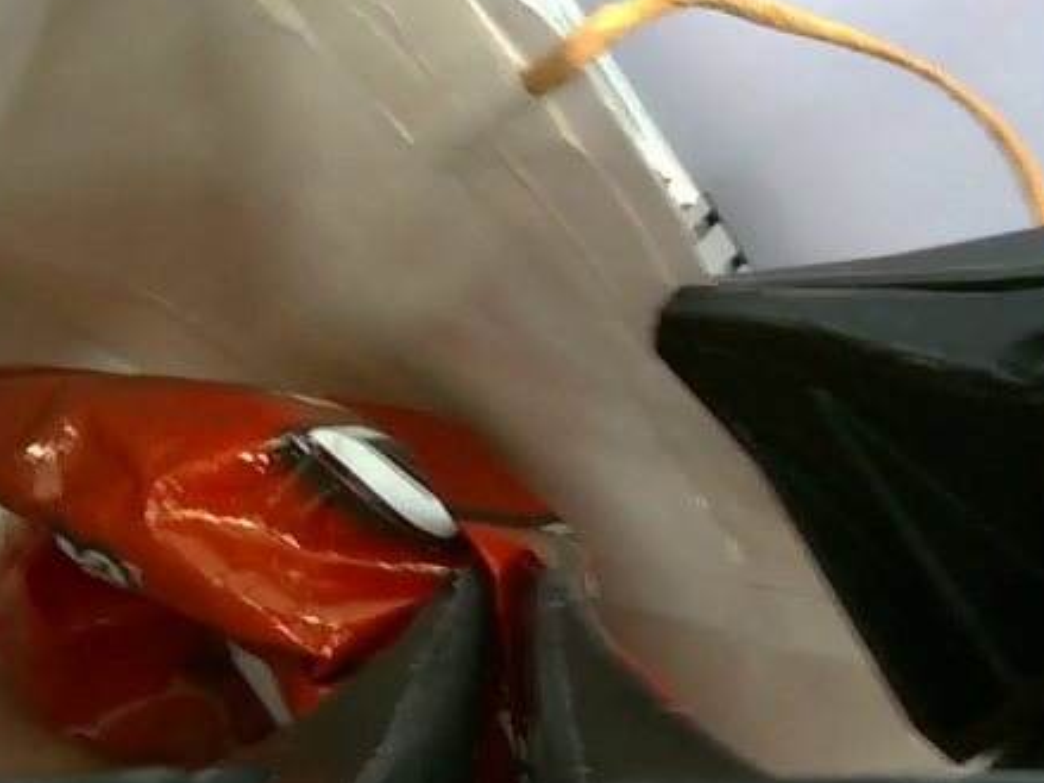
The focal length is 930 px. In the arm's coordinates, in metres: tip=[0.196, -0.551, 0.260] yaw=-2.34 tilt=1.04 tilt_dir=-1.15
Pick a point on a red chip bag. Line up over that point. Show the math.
Red chip bag: pixel (205, 524)
Spot straight below the gripper: (511, 577)
Gap right in the picture ≈ -0.047 m
Gap up in the picture ≈ 0.008 m
Picture right, in the arm's axes = (cos(yaw), sin(yaw)) = (cos(-2.34), sin(-2.34)) = (-0.696, -0.718)
Picture up, in the arm's axes = (-sin(yaw), cos(yaw)) = (0.718, -0.696)
Move = gap right × picture right + gap up × picture up = -0.047 × (-0.696, -0.718) + 0.008 × (0.718, -0.696) = (0.038, 0.028) m
Target = tip + move = (0.196, -0.551) + (0.038, 0.028) = (0.234, -0.523) m
Length of the move = √(0.038² + 0.028²) = 0.047 m
Lined up before moving (within 0.02 m)? 0.047 ≥ 0.02, so no
